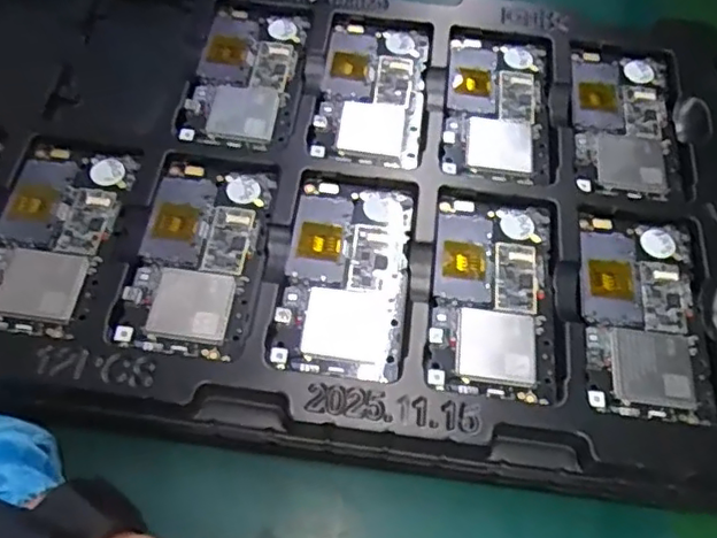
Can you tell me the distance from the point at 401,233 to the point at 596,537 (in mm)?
192

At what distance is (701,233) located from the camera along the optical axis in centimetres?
41.3

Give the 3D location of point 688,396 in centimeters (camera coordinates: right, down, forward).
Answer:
(17.2, 6.6, 36.3)

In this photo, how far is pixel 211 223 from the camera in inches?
15.70

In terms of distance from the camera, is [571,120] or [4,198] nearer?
[4,198]

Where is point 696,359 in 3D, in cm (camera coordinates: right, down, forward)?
(18.1, 4.9, 37.5)

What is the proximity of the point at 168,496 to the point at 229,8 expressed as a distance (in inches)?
12.87

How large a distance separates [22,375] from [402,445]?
19.3 cm

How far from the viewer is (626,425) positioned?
351 millimetres

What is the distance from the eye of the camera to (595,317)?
0.38 metres

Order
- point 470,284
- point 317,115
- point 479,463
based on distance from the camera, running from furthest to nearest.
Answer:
point 317,115
point 470,284
point 479,463

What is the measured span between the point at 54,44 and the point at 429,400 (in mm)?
357

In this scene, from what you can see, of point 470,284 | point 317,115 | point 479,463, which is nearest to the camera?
point 479,463

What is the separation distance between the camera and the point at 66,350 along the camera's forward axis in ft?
1.14

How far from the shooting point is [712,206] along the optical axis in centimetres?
42.2

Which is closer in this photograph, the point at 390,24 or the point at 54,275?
the point at 54,275

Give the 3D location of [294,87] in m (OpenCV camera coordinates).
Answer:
(-0.042, -0.119, 0.458)

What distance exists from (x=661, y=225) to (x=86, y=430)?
0.35 metres

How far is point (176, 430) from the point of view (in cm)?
36.0

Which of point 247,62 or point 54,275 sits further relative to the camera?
point 247,62

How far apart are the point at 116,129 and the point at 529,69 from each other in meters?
0.28

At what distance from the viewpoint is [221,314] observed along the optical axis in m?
0.37

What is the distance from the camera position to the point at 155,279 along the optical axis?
0.38 m
